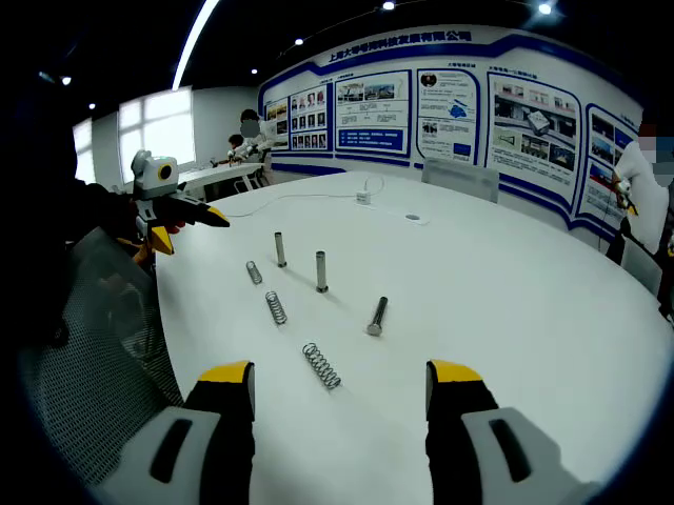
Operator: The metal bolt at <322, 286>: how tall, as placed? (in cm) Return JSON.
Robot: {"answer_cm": 5.6}
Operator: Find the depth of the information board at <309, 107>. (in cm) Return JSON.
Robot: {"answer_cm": 281.8}
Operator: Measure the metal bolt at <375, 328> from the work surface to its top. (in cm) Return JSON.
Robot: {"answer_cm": 1.7}
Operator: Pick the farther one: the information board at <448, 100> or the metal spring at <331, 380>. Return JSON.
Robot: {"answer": "information board"}
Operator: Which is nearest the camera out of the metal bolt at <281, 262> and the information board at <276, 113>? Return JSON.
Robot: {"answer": "metal bolt"}
